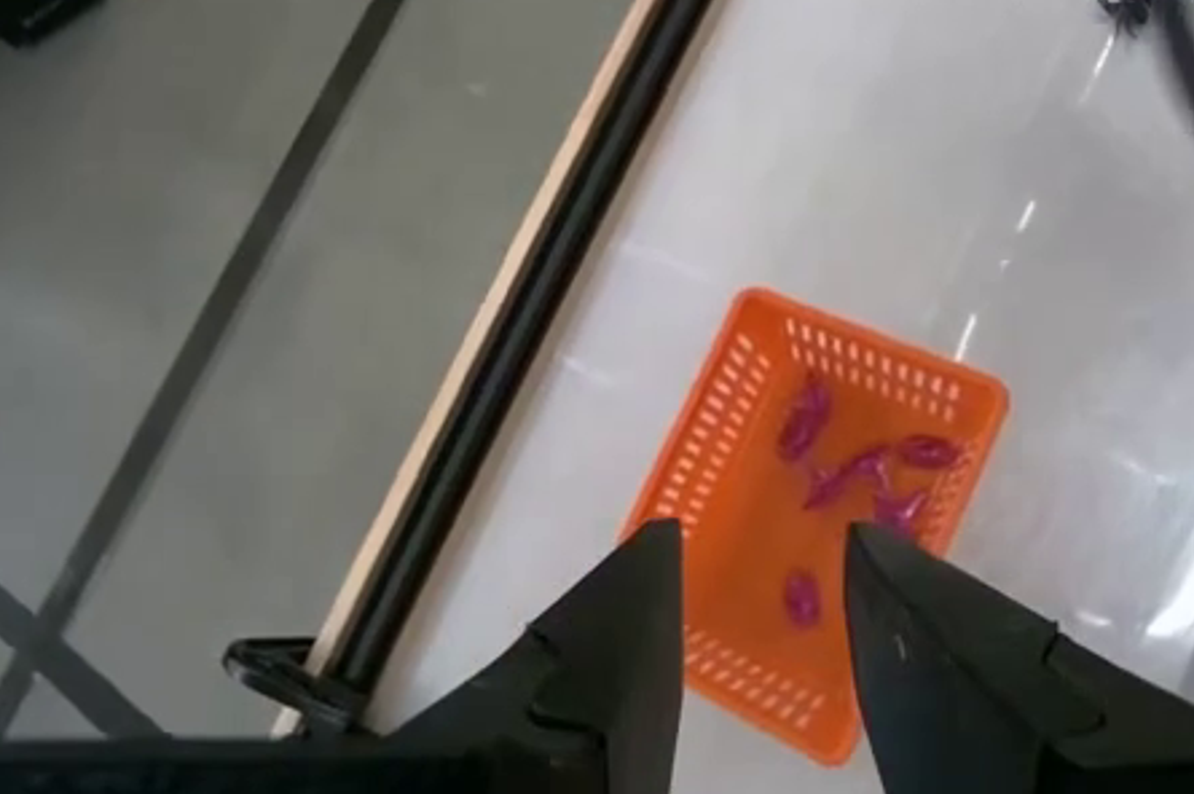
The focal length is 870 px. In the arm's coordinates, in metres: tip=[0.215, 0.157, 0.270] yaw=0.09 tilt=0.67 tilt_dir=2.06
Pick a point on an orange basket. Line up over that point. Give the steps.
Orange basket: pixel (771, 666)
Spot straight below the gripper: (909, 619)
Gap right in the picture: about -0.058 m
Gap up in the picture: about -0.019 m
Picture right, in the arm's axes = (cos(yaw), sin(yaw)) = (cos(0.09), sin(0.09)) = (0.996, 0.090)
Picture up, in the arm's axes = (-sin(yaw), cos(yaw)) = (-0.090, 0.996)
Move = gap right * picture right + gap up * picture up = -0.058 * (0.996, 0.090) + (-0.019) * (-0.090, 0.996) = (-0.056, -0.024) m
Target = tip + move = (0.215, 0.157) + (-0.056, -0.024) = (0.159, 0.133) m
Distance to move = sqrt((-0.056)^2 + (-0.024)^2) = 0.061 m
Lined up already (within 0.02 m)? 0.061 >= 0.02, so no
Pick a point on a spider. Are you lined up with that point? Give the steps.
Spider: pixel (1128, 9)
Spot straight below the gripper: (909, 619)
Gap right in the picture: about 0.116 m
Gap up in the picture: about 0.265 m
Picture right, in the arm's axes = (cos(yaw), sin(yaw)) = (cos(0.09), sin(0.09)) = (0.996, 0.090)
Picture up, in the arm's axes = (-sin(yaw), cos(yaw)) = (-0.090, 0.996)
Move = gap right * picture right + gap up * picture up = 0.116 * (0.996, 0.090) + 0.265 * (-0.090, 0.996) = (0.092, 0.274) m
Target = tip + move = (0.215, 0.157) + (0.092, 0.274) = (0.307, 0.431) m
Distance to move = sqrt(0.092^2 + 0.274^2) = 0.289 m
Lined up (within 0.02 m)? 0.289 >= 0.02, so no
